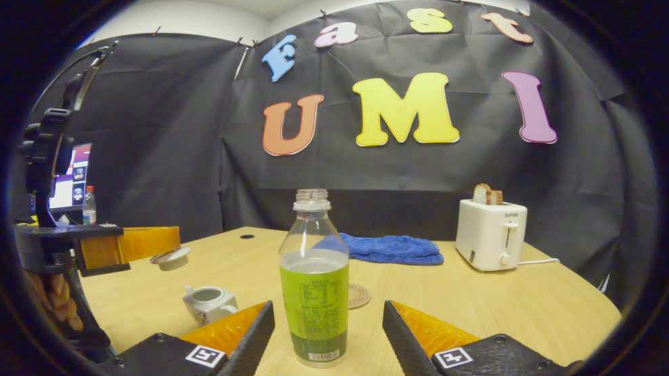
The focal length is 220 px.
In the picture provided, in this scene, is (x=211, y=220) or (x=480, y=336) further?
(x=211, y=220)

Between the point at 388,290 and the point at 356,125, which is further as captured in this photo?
the point at 356,125

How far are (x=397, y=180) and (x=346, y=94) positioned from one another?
476mm

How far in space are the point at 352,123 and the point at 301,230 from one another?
72.8 cm

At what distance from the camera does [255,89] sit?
3.789 feet

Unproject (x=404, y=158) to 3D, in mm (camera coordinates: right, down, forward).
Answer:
(236, -117, 705)

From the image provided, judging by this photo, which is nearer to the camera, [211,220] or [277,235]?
[277,235]

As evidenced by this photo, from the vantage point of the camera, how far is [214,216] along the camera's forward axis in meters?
1.082

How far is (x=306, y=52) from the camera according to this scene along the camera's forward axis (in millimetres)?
1022

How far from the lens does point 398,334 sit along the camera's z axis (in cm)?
9.2

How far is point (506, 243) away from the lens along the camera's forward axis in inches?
13.61

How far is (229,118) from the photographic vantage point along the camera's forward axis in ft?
3.967

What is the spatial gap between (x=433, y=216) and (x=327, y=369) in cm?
61.0

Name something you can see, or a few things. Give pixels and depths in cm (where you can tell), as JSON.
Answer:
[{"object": "open teapot", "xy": [208, 301], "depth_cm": 19.8}, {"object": "lid", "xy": [171, 258]}, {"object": "water bottle", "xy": [315, 285]}]

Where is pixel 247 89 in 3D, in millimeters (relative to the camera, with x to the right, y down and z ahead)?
(-551, -740, 1196)

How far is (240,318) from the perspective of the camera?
9.9 cm

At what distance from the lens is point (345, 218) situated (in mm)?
798

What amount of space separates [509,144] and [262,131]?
1.069 m
